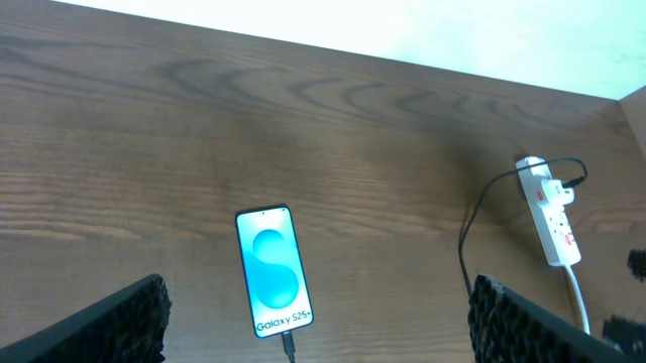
the phone @ (x=270, y=253) along-axis distance ahead of gripper: 10.8 in
end effector lateral offset to the phone @ (x=270, y=253): Left by 2.9 in
